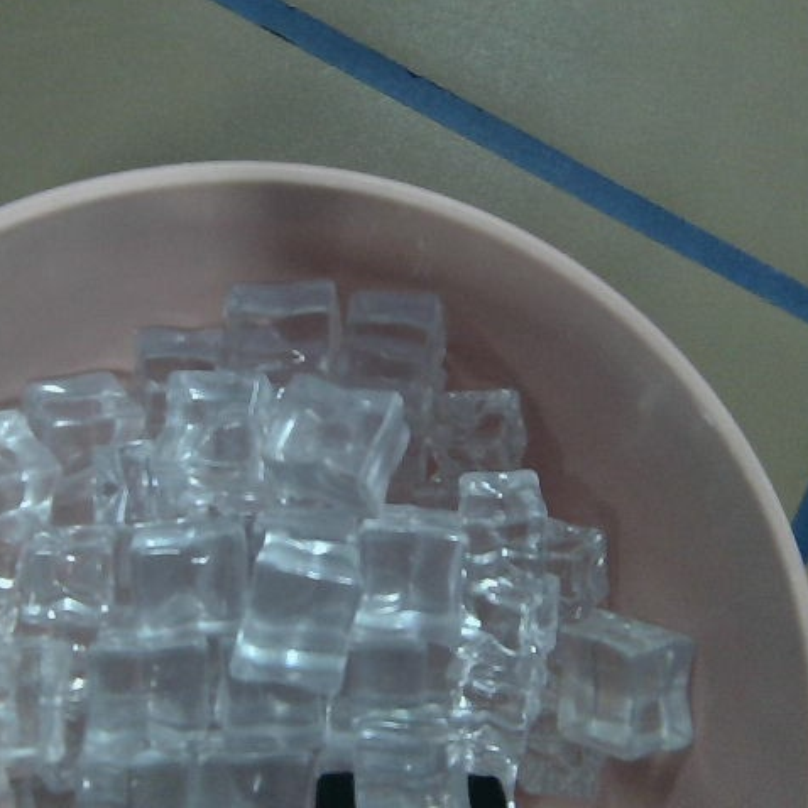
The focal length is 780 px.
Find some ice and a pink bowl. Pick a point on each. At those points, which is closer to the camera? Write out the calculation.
Ice: pixel (622, 698), depth ≈ 17.0 cm
Pink bowl: pixel (38, 288), depth ≈ 14.5 cm
Compare the depths: 14.5 < 17.0
Closer: pink bowl
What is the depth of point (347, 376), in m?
0.166
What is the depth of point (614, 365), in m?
0.147
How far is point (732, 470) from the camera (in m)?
0.140
